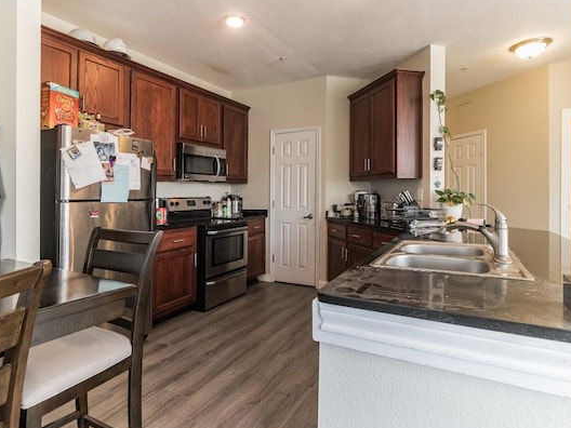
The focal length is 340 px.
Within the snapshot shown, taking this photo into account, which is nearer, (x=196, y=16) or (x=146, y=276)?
(x=146, y=276)

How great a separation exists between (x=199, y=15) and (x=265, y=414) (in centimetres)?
286

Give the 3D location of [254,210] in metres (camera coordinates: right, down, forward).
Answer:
(-0.42, -0.05, 4.70)

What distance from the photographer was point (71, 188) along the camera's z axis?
7.45ft

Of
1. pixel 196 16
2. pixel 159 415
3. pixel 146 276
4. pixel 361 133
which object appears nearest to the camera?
pixel 146 276

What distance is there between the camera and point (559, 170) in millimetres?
3789

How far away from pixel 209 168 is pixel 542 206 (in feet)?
12.5

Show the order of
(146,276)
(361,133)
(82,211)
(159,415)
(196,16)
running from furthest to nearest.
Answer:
(361,133) → (196,16) → (82,211) → (159,415) → (146,276)

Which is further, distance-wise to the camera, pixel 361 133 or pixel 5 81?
pixel 361 133

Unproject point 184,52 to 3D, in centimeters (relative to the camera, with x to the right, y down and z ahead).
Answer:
(-102, -164, 347)

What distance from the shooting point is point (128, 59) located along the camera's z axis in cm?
300

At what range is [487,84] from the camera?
14.6ft

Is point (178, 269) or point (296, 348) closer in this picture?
point (296, 348)

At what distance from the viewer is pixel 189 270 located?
3.31m

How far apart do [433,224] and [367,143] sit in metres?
1.75

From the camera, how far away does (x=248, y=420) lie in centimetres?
176

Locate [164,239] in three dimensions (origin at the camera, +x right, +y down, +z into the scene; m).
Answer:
(-1.07, 0.22, 3.06)

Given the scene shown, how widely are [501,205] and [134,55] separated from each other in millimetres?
4578

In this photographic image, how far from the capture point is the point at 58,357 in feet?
3.96

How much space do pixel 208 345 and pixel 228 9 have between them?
8.52ft

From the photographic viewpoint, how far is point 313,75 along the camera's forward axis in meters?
4.17

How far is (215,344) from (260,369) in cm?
53

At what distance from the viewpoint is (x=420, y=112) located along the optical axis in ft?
11.4
